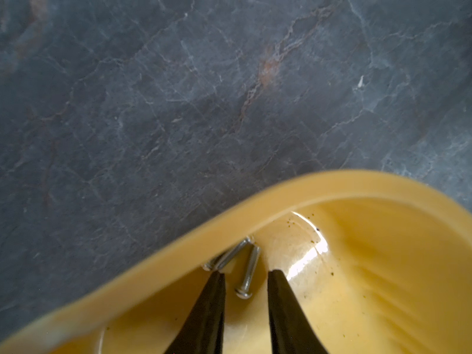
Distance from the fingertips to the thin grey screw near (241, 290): 0.3 inches.
